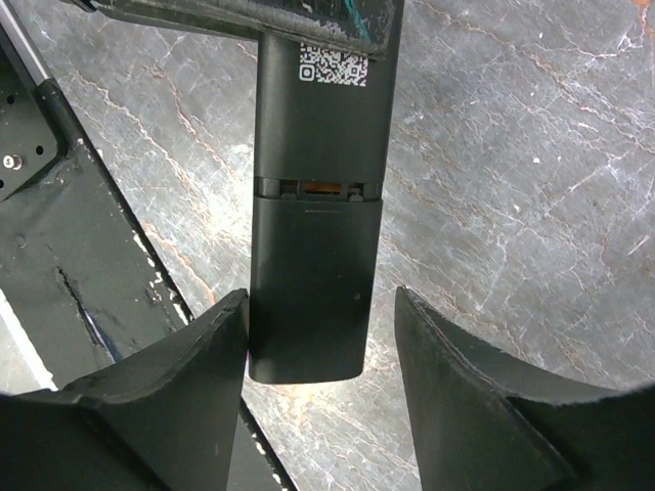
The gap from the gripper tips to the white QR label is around 3 inches.
